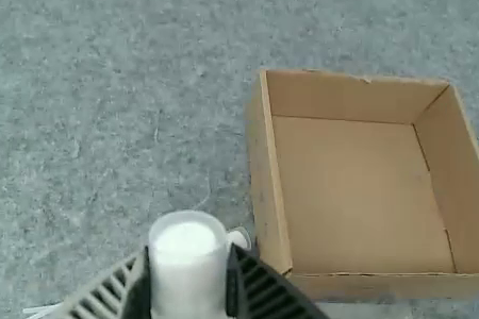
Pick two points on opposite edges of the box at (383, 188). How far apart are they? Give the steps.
Actual size ≈ 18.9 cm
Edges: (383, 78), (383, 301)
Size in the image = 301 − 78 = 223 px
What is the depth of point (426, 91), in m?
0.430
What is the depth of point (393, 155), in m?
0.435
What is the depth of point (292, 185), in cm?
41.3
